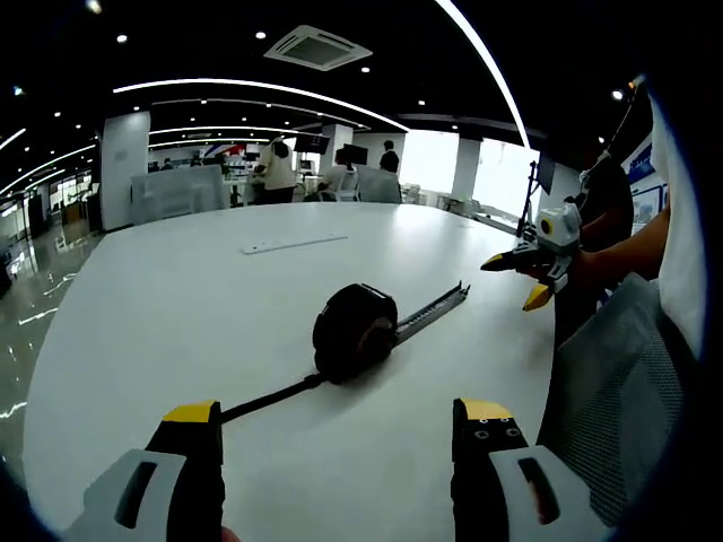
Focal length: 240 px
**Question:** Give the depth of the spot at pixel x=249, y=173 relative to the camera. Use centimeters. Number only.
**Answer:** 331.3

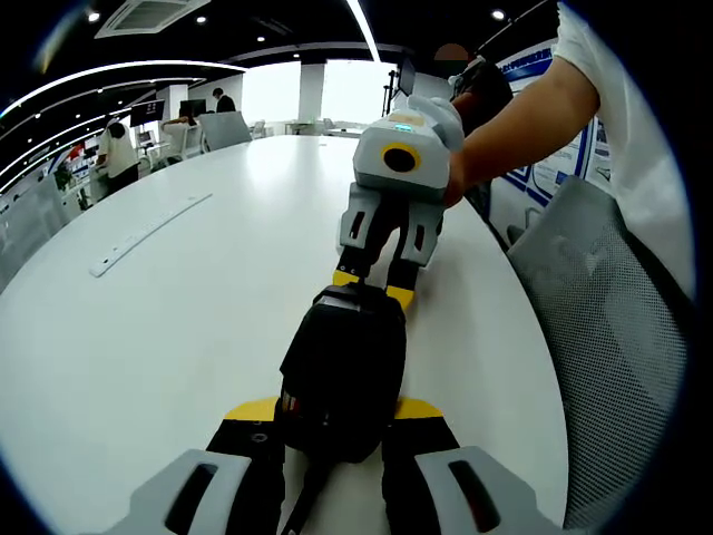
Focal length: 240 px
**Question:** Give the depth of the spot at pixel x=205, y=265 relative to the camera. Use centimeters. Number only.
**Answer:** 23.9

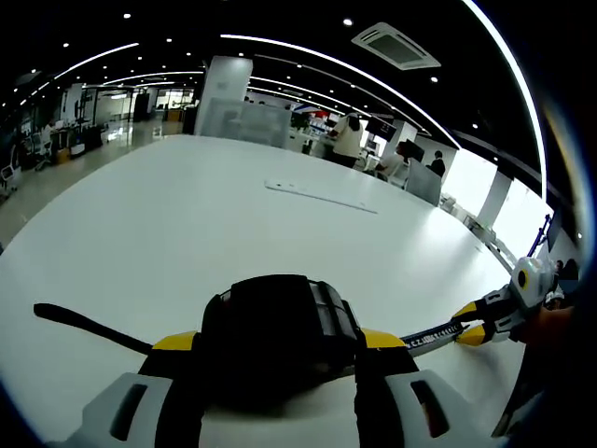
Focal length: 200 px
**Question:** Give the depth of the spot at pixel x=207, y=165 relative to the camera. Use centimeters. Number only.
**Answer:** 44.3

